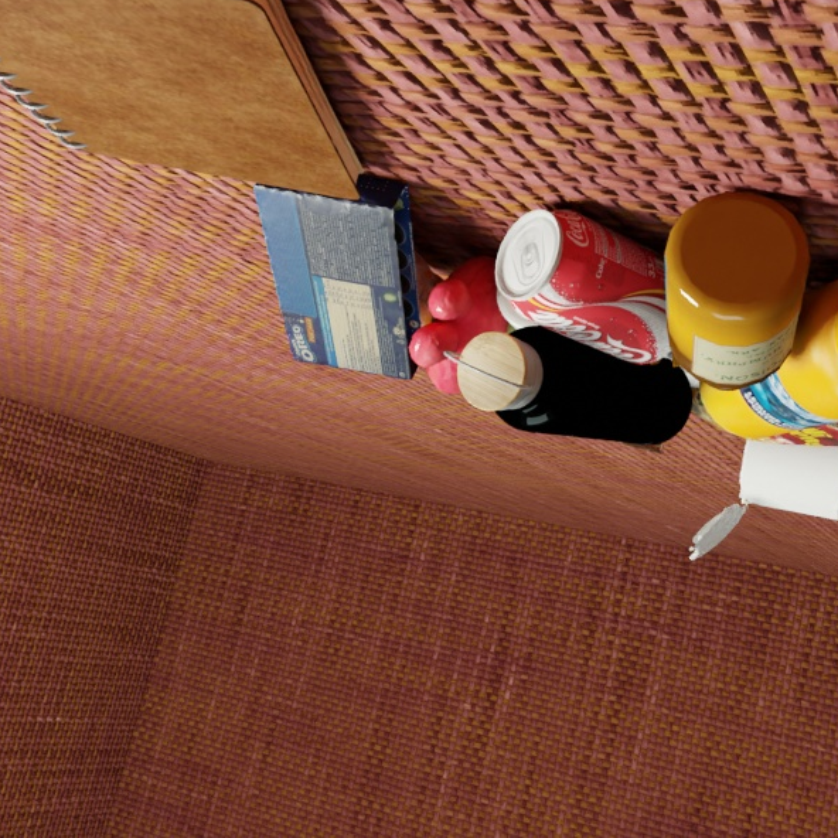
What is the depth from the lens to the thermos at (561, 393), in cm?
77.4
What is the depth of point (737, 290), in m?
0.639
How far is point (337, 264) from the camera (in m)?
0.755
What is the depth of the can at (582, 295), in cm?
71.8
